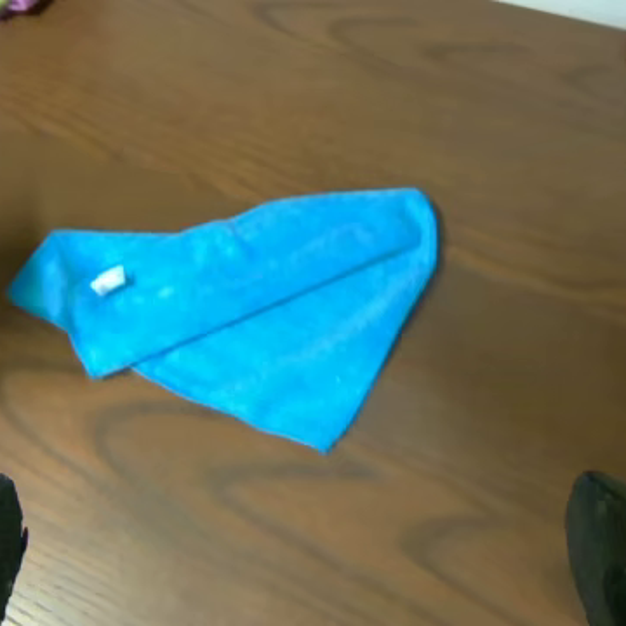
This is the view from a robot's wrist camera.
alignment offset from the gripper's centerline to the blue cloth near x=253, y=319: left by 1 inch, down by 5 inches
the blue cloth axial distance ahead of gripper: 13 inches
